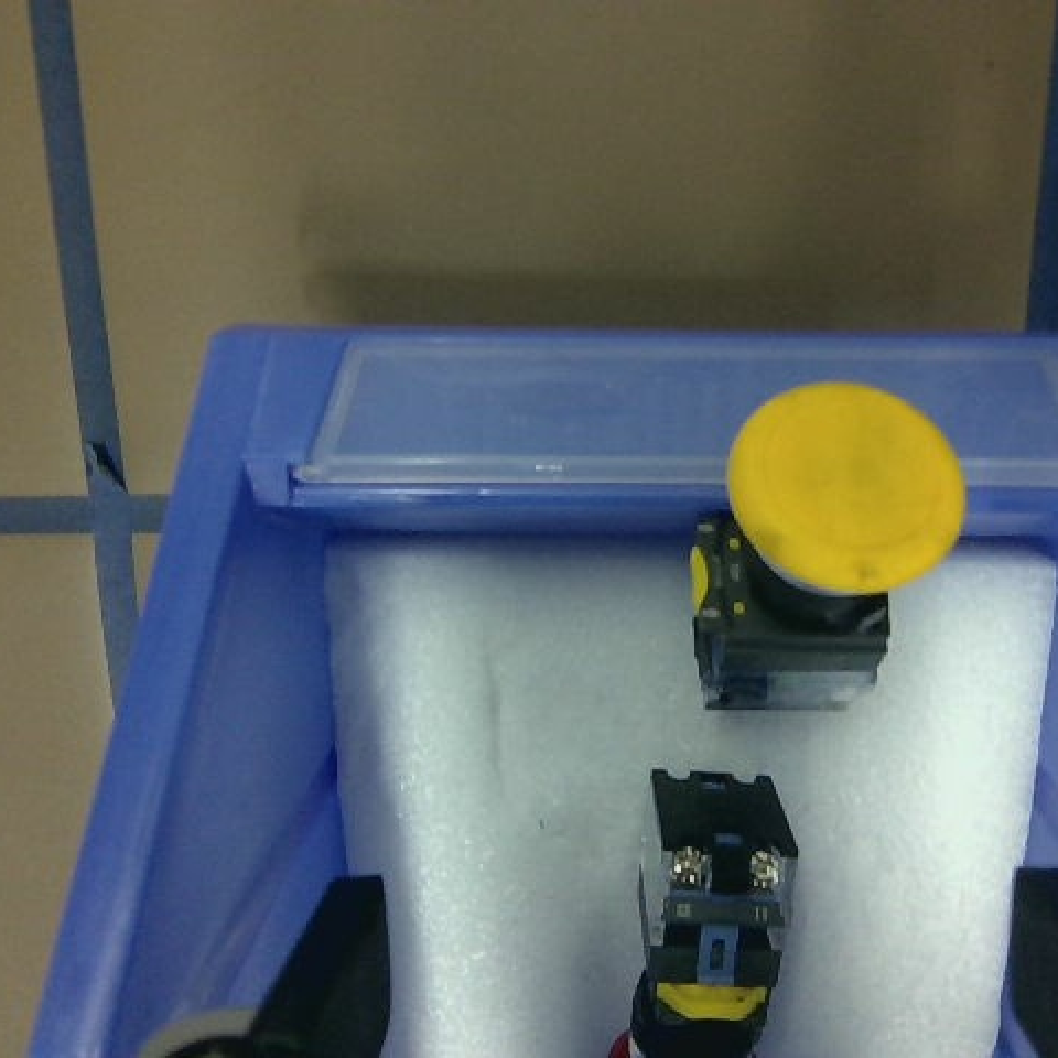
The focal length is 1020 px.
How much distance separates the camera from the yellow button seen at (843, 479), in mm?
163
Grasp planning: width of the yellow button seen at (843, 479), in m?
0.037
